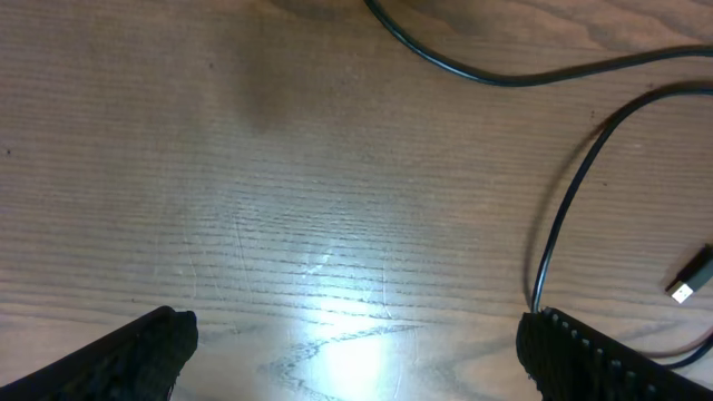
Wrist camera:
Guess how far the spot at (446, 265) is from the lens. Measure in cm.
23.2
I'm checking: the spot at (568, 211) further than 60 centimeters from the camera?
no
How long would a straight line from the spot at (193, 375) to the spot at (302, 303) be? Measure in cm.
8.8
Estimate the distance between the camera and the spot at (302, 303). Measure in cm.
22.8
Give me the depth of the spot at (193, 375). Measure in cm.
23.4
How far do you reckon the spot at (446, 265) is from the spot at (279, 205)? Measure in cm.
11.2
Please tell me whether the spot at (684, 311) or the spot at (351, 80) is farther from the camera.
spot at (684, 311)
